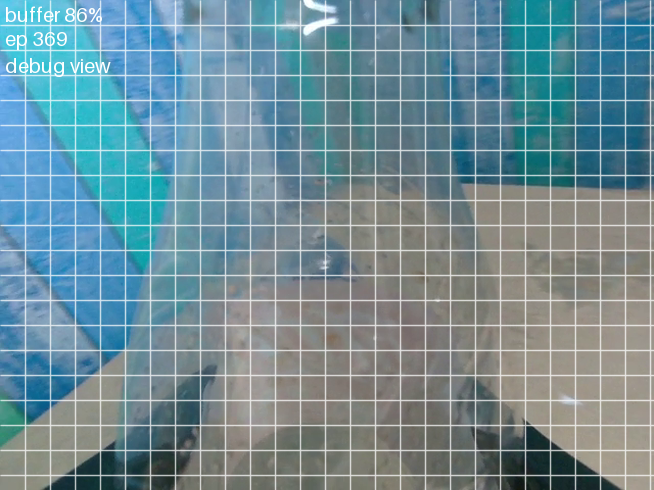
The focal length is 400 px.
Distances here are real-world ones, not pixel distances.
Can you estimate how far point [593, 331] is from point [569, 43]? Estimated: 0.381 m.
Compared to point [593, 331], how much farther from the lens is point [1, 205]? About 0.072 m.
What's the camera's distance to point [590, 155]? Point [590, 155] sits about 0.565 m away.
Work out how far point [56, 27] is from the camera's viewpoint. Somewhere near 0.433 m.
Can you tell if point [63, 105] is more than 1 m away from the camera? no
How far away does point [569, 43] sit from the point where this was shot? The depth is 0.506 m.
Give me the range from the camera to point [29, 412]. Depth: 0.450 m.
